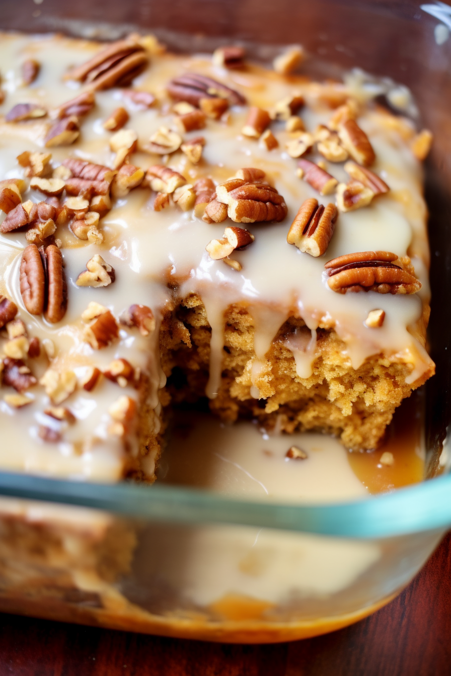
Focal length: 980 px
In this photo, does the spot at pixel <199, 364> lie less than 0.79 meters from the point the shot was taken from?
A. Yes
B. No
A
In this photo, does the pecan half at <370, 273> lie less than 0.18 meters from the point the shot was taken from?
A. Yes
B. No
B
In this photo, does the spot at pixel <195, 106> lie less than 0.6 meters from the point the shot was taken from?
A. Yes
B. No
A
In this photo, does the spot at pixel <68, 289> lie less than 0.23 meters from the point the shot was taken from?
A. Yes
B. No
B
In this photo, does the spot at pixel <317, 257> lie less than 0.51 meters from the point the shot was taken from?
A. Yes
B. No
A
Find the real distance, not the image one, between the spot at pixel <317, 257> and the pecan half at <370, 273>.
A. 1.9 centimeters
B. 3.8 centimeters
A
